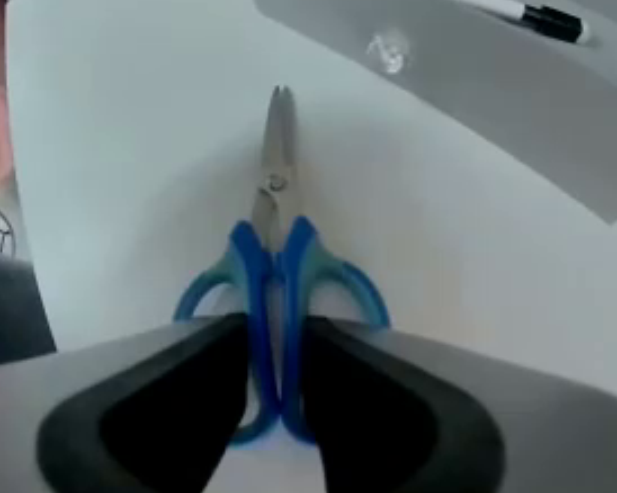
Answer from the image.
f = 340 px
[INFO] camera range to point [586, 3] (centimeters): 14.3
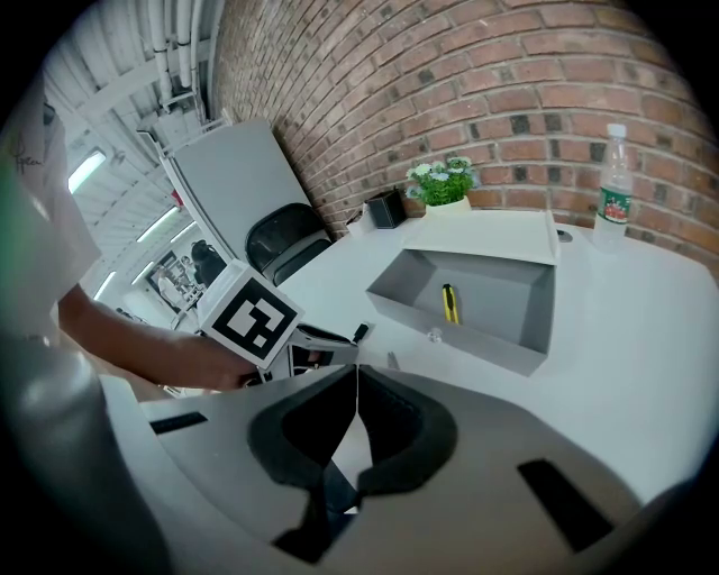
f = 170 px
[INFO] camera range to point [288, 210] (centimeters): 77.3
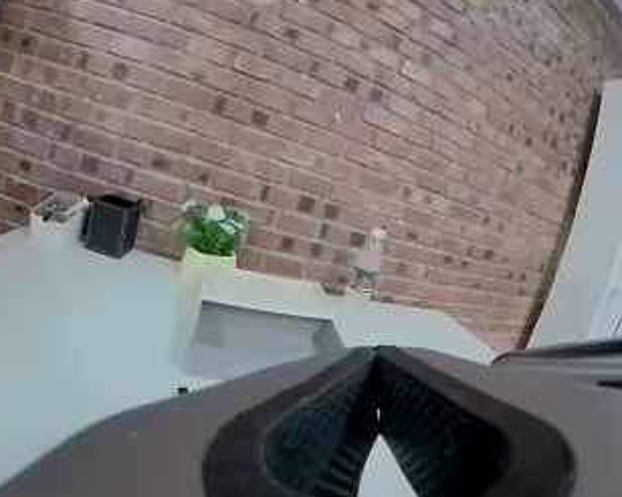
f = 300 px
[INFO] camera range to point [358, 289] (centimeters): 78.4
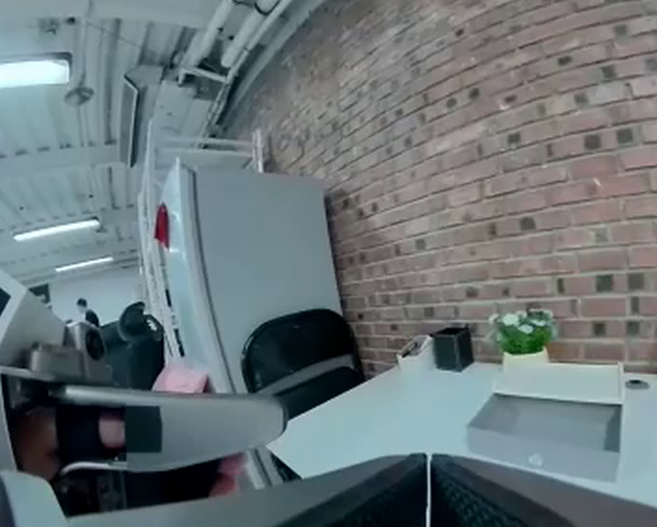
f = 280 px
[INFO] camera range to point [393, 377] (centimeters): 80.9
